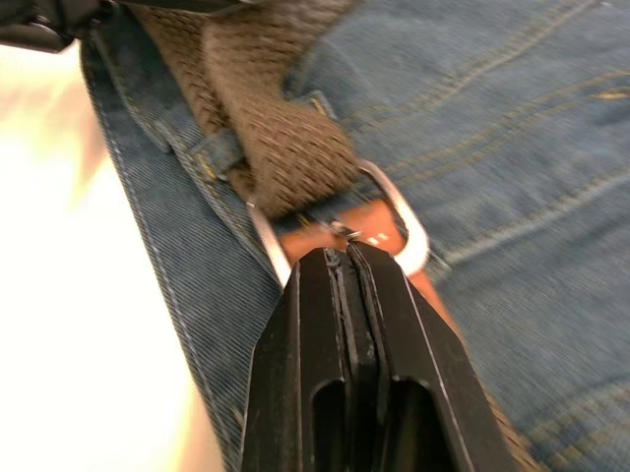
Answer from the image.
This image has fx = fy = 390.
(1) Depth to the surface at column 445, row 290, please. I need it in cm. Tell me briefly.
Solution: 11.8 centimeters, roughly.
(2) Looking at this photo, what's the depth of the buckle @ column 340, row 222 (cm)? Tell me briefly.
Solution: 10.9 centimeters from the camera.
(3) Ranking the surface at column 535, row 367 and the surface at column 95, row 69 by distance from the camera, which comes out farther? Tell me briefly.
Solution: I think the surface at column 95, row 69.
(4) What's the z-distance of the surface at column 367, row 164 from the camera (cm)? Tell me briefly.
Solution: Close to 13.0 centimeters.
